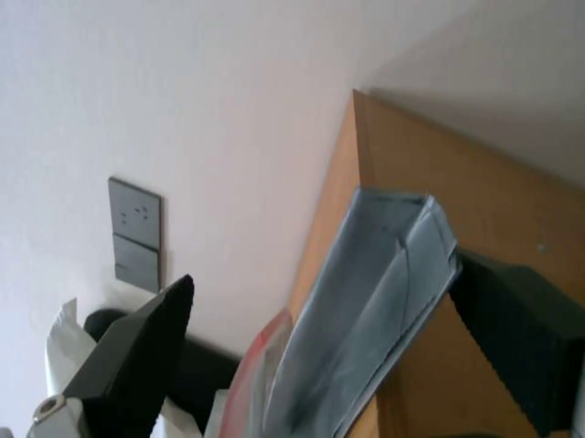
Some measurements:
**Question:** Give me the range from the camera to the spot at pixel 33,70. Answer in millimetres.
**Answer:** About 410 millimetres from the camera.

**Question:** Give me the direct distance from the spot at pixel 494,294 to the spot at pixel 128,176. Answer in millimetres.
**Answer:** That's roughly 501 millimetres.

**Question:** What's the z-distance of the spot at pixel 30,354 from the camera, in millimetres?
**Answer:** About 747 millimetres from the camera.

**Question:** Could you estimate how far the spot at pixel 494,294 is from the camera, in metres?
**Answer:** About 0.090 metres from the camera.

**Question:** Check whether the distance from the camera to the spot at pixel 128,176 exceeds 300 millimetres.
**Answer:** Yes.

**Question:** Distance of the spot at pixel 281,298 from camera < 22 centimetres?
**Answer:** No.

